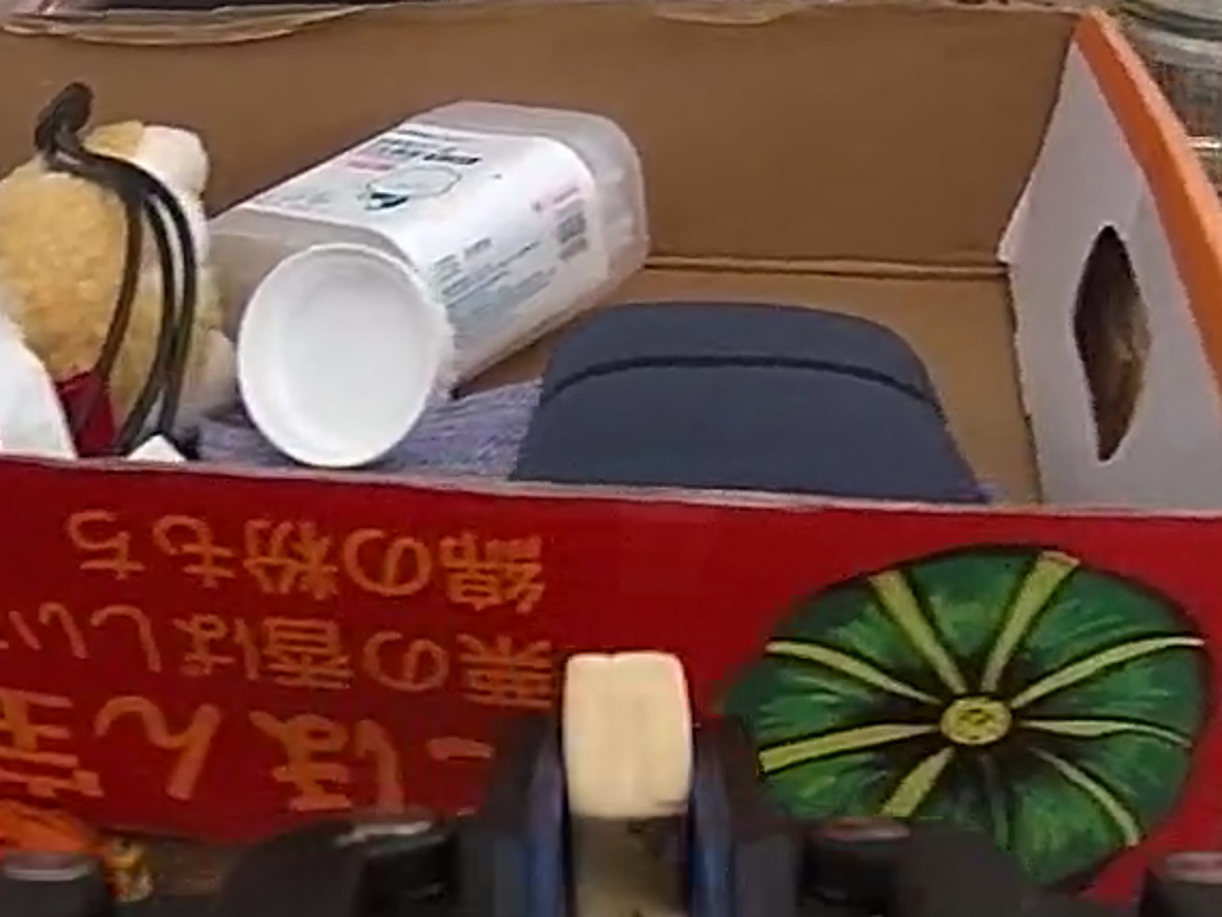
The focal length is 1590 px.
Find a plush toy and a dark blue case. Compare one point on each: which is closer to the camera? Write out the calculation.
Plush toy: pixel (88, 246), depth ~ 29.1 cm
Dark blue case: pixel (729, 407), depth ~ 24.4 cm
Comparison: 24.4 < 29.1
Answer: dark blue case
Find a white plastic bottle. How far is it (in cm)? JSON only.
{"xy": [441, 246], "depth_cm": 31.8}
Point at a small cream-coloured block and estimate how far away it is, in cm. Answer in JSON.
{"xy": [627, 738], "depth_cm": 12.0}
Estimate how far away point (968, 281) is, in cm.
39.1
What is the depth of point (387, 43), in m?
0.389
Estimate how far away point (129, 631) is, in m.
0.192
